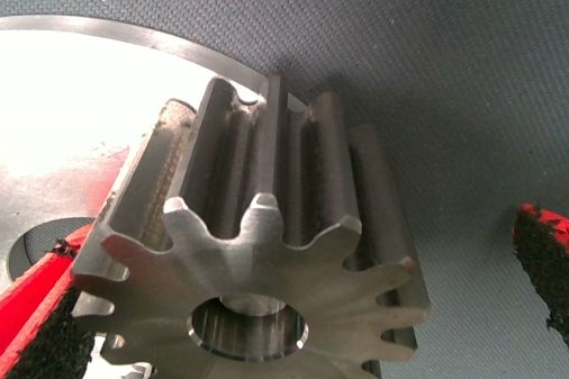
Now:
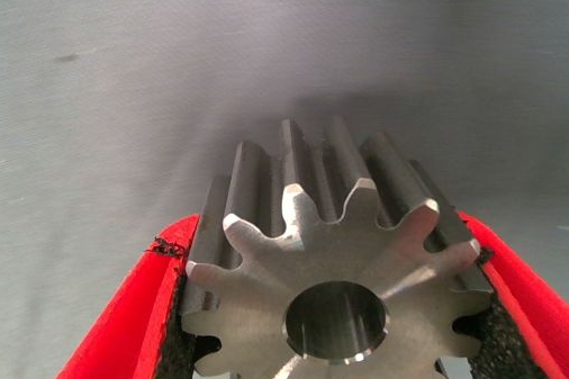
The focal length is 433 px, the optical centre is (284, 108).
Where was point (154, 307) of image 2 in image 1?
on the gripper
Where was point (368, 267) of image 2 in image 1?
moved
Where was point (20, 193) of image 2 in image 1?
out of view
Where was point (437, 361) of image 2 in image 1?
on the gripper
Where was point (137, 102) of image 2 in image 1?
out of view
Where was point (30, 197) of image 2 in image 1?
out of view
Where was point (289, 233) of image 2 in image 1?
moved
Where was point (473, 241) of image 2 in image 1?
on the gripper
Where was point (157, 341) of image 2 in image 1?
on the gripper
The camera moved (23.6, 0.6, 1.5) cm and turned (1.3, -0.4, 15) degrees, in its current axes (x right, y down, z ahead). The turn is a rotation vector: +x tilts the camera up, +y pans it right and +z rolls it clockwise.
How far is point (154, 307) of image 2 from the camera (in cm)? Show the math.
Same point in image 1: it moves with the camera, so can't triangulate
Depth by eye ≈ 6.5 cm
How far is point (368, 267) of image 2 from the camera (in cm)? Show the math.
Same point in image 1: it moved, so can't triangulate
Depth by eye ≈ 6.8 cm
